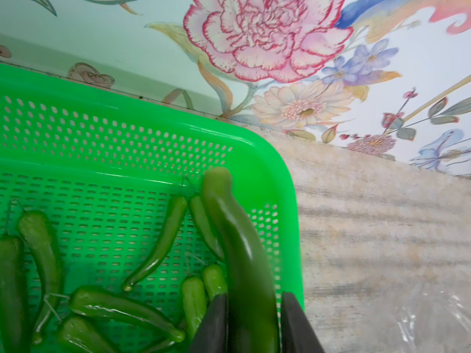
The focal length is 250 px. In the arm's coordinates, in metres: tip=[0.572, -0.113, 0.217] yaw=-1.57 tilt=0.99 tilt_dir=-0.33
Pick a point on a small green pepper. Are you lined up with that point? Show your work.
Small green pepper: at (177, 208)
Spot straight below the gripper: (255, 308)
Offset right in the picture ≈ -0.010 m
Offset up in the picture ≈ 0.082 m
Picture right, in the arm's axes = (cos(yaw), sin(yaw)) = (cos(-1.57), sin(-1.57)) = (0.001, -1.000)
Picture up, in the arm's axes = (-sin(yaw), cos(yaw)) = (1.000, 0.001)
Move = offset right × picture right + offset up × picture up = -0.010 × (0.001, -1.000) + 0.082 × (1.000, 0.001) = (0.082, 0.010) m
Target = tip + move = (0.572, -0.113) + (0.082, 0.010) = (0.654, -0.103) m
Distance to move = √(0.082² + 0.010²) = 0.083 m
Lined up (within 0.02 m)? 0.083 ≥ 0.02, so no
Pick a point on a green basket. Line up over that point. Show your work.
Green basket: at (92, 154)
Spot straight below the gripper: (255, 308)
Offset right in the picture ≈ -0.099 m
Offset up in the picture ≈ 0.123 m
Picture right, in the arm's axes = (cos(yaw), sin(yaw)) = (cos(-1.57), sin(-1.57)) = (0.001, -1.000)
Picture up, in the arm's axes = (-sin(yaw), cos(yaw)) = (1.000, 0.001)
Move = offset right × picture right + offset up × picture up = -0.099 × (0.001, -1.000) + 0.123 × (1.000, 0.001) = (0.123, 0.099) m
Target = tip + move = (0.572, -0.113) + (0.123, 0.099) = (0.695, -0.014) m
Distance to move = √(0.123² + 0.099²) = 0.158 m
Lined up before the move (within 0.02 m)? 0.158 ≥ 0.02, so no
